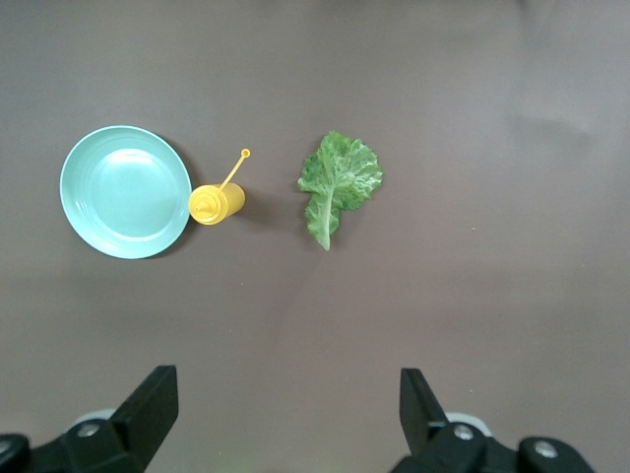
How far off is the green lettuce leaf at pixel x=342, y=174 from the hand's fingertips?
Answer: 44.0 cm
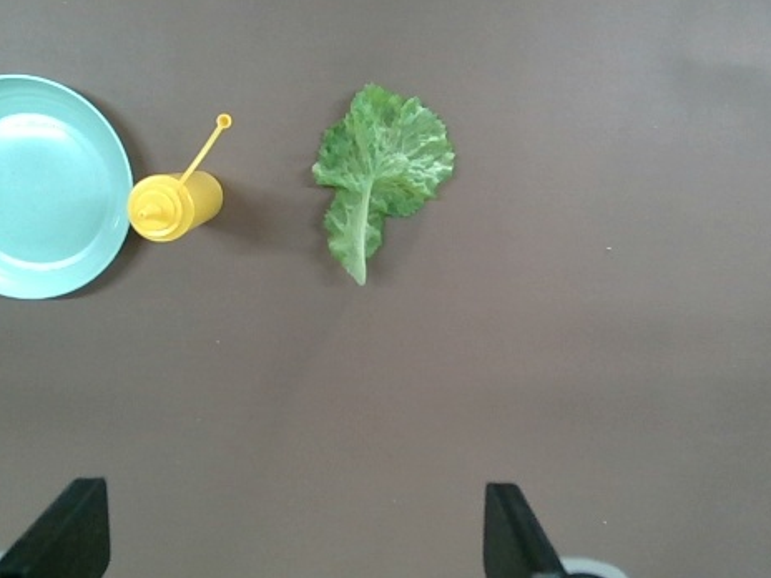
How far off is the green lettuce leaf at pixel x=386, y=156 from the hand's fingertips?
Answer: 44.0 cm
